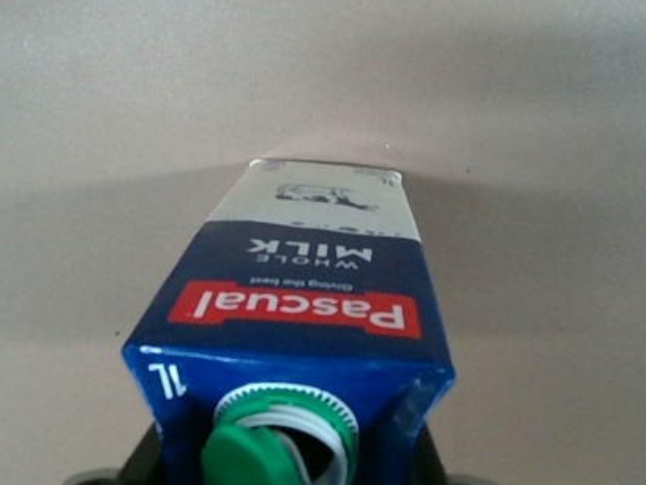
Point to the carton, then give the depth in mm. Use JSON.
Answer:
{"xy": [294, 319], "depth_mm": 132}

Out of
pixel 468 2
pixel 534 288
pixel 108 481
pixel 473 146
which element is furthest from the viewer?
pixel 534 288

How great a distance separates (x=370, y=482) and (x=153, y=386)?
0.160 ft

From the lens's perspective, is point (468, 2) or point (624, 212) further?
point (624, 212)

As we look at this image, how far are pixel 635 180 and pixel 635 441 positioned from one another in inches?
5.98

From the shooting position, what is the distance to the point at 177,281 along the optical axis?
0.477ft

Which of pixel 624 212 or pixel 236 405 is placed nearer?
pixel 236 405

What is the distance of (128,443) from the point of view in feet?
1.150

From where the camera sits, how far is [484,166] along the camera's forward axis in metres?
0.296

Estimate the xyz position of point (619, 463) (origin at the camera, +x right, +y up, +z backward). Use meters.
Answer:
(0.170, -0.126, -0.348)

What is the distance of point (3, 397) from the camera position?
0.343 metres

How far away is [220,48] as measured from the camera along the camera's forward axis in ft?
0.922

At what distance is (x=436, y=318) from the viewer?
0.458 ft

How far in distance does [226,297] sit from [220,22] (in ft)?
0.591

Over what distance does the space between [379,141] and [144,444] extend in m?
0.193

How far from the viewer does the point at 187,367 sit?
0.119 meters

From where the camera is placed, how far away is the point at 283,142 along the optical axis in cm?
29.5

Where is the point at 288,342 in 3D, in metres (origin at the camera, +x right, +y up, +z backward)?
(-0.007, -0.020, -0.123)
